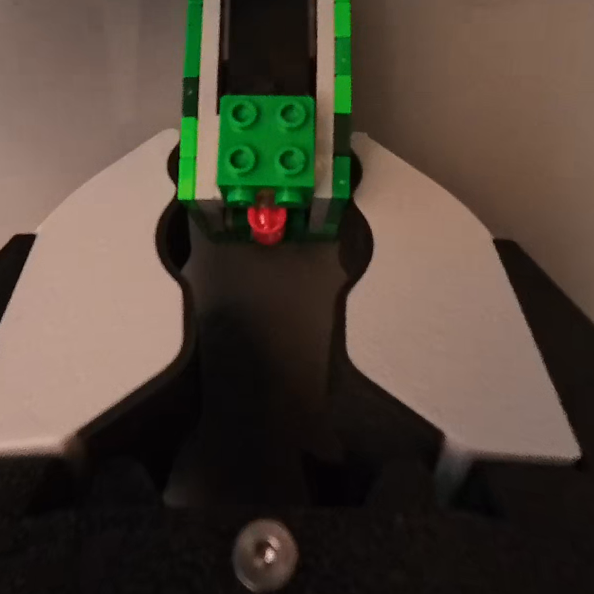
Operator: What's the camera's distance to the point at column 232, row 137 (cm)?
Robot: 8.6 centimeters
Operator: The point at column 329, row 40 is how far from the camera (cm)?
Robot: 9.7 centimeters
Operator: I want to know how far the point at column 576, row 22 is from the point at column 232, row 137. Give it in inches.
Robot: 5.0 inches
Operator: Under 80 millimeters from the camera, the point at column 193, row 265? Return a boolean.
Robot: false
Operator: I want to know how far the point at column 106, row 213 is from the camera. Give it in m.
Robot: 0.095 meters
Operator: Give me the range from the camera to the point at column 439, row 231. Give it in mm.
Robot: 97 millimeters
